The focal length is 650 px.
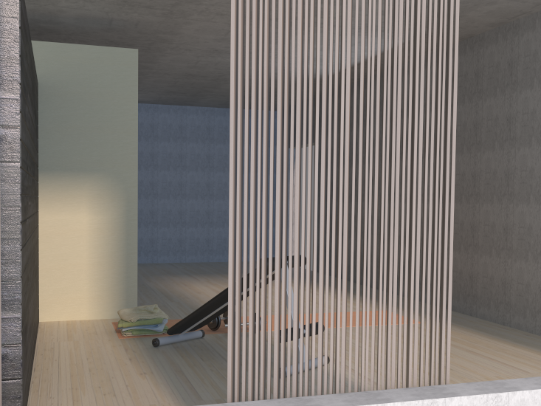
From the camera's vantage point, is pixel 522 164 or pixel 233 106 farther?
pixel 522 164

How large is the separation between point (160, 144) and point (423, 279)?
890 cm

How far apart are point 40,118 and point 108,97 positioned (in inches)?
24.9

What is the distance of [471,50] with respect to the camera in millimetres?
6585

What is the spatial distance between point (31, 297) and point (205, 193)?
7.65 m

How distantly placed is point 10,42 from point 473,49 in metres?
4.84

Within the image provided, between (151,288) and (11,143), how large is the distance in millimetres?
5402

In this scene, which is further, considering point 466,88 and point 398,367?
point 466,88

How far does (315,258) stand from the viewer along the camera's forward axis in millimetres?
2895

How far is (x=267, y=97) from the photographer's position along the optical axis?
2845 mm

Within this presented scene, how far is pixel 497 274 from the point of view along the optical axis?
6107 mm

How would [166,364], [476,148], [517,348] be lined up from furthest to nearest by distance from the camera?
[476,148] > [517,348] > [166,364]

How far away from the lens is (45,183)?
19.3ft

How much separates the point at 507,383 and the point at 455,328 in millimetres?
2792

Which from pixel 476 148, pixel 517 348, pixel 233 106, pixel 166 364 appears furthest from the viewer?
pixel 476 148

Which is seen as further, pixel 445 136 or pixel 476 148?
pixel 476 148

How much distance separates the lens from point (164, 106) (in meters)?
11.5

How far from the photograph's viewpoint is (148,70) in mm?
8442

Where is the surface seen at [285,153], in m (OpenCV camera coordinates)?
(0.06, -0.21, 2.85)

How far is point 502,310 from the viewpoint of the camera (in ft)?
19.8

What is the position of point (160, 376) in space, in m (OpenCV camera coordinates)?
(-0.70, 1.10, 4.10)

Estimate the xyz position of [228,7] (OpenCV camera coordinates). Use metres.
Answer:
(-0.36, -1.67, 5.67)

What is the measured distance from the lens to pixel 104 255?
605 centimetres
